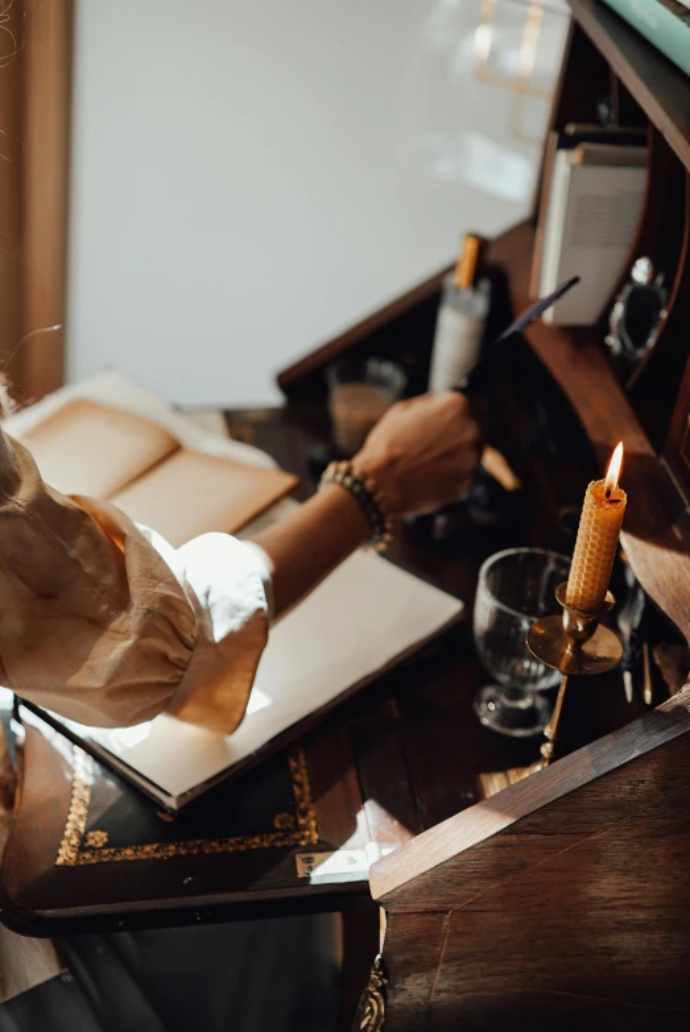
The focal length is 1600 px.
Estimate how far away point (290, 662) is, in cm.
118.8
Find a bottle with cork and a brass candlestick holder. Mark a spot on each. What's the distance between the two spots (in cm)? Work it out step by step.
Bottle with cork: pixel (461, 319), depth ≈ 141.5 cm
Brass candlestick holder: pixel (566, 657), depth ≈ 99.5 cm
Gap across the image ≈ 26.4 cm
Depth gap = 141.5 - 99.5 = 42.0 cm
Total distance = sqrt(gap across the image^2 + depth gap^2) = sqrt(26.4^2 + 42.0^2) = 49.6 cm
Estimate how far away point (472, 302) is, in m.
1.453
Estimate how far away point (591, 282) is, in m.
1.293
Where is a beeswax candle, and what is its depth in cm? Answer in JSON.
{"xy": [596, 539], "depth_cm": 94.7}
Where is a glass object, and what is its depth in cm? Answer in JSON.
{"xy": [505, 637], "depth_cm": 116.0}
